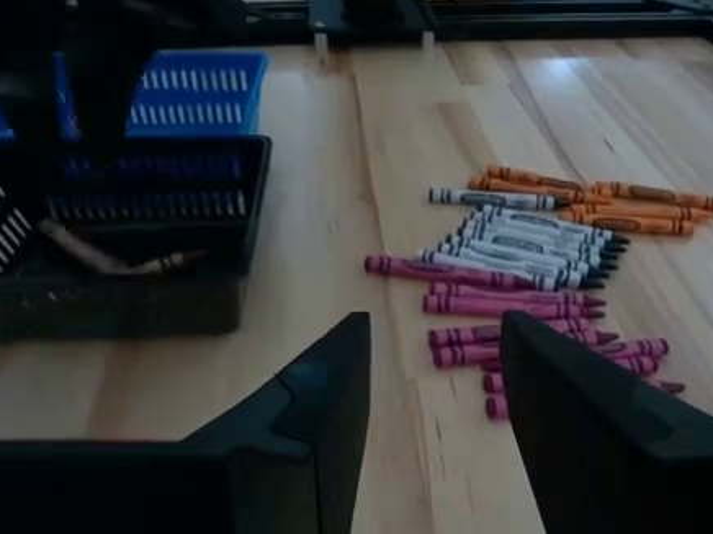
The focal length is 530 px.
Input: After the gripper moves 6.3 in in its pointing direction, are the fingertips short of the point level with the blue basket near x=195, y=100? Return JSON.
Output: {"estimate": true}
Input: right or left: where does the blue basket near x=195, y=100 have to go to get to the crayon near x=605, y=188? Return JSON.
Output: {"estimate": "right"}
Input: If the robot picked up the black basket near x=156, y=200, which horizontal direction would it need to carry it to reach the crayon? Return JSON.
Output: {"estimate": "right"}
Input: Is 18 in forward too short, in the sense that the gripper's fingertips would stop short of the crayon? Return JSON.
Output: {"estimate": false}
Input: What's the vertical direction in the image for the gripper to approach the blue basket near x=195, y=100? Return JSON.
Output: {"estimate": "up"}
